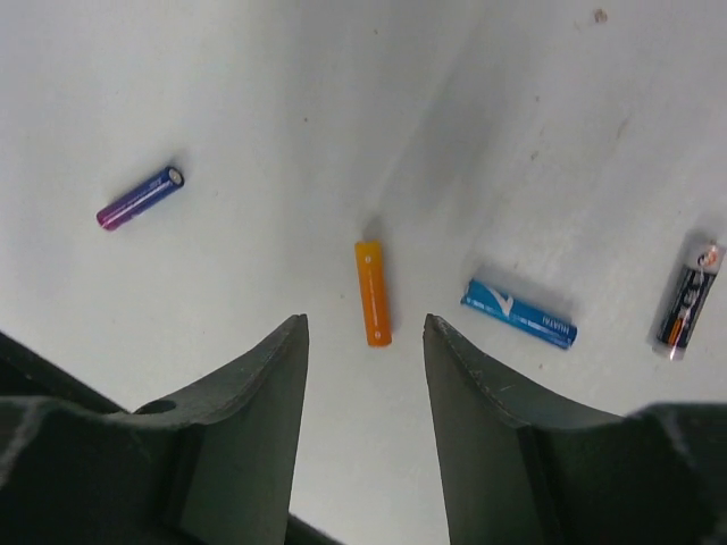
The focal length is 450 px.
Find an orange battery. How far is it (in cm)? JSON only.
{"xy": [372, 292], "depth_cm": 17.5}
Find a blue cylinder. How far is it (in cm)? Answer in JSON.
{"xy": [520, 313], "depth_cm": 16.4}
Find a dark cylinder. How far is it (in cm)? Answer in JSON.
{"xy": [685, 298], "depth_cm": 15.0}
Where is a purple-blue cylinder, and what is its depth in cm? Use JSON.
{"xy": [139, 198], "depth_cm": 18.6}
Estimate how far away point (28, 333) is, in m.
0.231
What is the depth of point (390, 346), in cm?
18.7
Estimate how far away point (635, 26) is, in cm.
14.2
